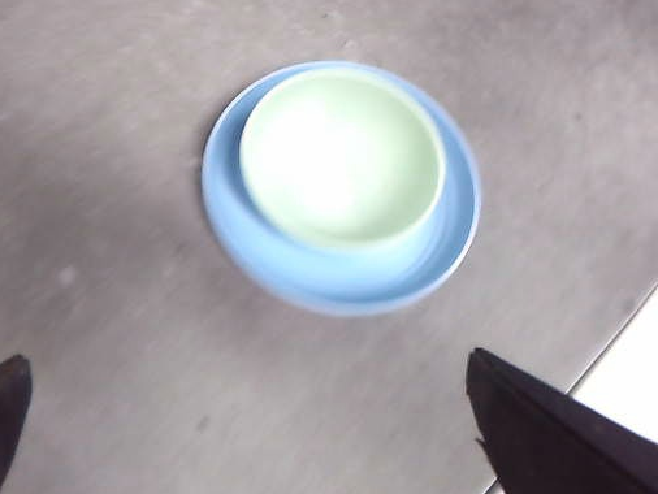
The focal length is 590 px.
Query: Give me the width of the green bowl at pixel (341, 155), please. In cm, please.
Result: ~14.1cm
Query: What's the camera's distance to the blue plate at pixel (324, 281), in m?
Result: ~0.415m
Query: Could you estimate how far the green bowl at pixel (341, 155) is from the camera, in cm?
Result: ~45.8cm
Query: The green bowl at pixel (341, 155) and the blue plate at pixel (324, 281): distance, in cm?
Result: ~10.5cm
